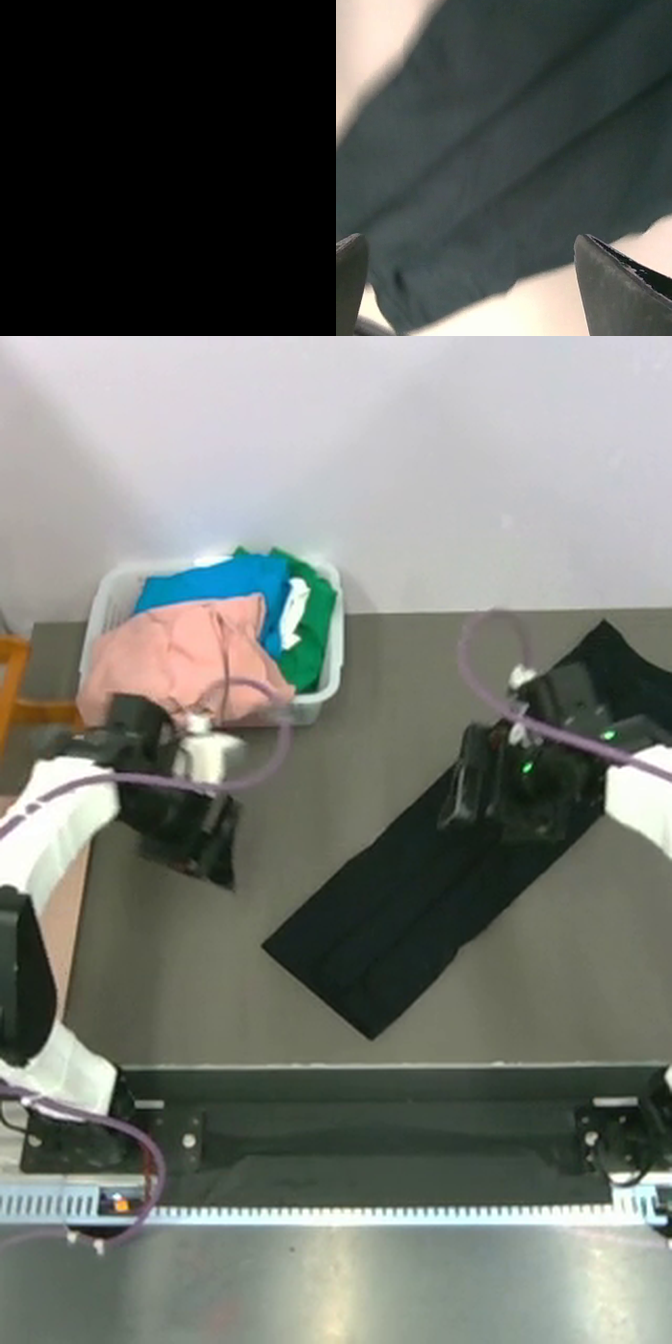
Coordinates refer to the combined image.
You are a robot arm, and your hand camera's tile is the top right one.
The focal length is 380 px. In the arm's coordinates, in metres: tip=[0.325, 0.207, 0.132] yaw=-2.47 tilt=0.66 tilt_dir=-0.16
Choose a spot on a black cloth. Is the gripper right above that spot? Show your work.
Black cloth: pixel (577, 111)
Going straight down, the gripper lands at: (549, 165)
Error right in the picture ≈ 0.014 m
Error up in the picture ≈ 0.036 m
Picture right, in the arm's axes = (cos(yaw), sin(yaw)) = (cos(-2.47), sin(-2.47)) = (-0.783, -0.622)
Picture up, in the arm's axes = (-sin(yaw), cos(yaw)) = (0.622, -0.783)
Move = error right × picture right + error up × picture up = 0.014 × (-0.783, -0.622) + 0.036 × (0.622, -0.783) = (0.011, -0.037) m
New position = tip + move = (0.325, 0.207) + (0.011, -0.037) = (0.336, 0.170) m
Length of the move = √(0.011² + (-0.037)²) = 0.039 m
Lined up (within 0.02 m)? 0.039 ≥ 0.02, so no
